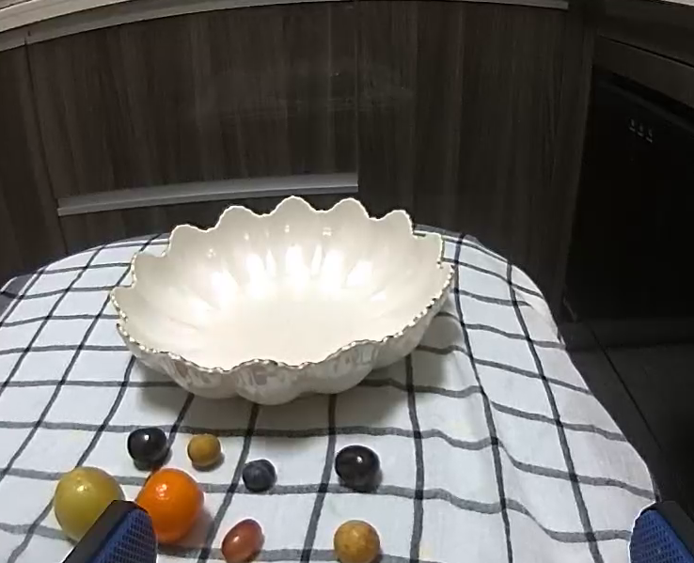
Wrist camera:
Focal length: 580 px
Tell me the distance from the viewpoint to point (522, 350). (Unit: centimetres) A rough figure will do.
46 cm.
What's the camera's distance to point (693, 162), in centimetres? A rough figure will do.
61 cm.
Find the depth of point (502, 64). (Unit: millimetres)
924 mm.
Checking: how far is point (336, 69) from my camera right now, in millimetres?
929 mm.
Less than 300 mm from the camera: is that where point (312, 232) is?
Nope.
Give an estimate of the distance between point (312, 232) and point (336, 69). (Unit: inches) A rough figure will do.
18 in.
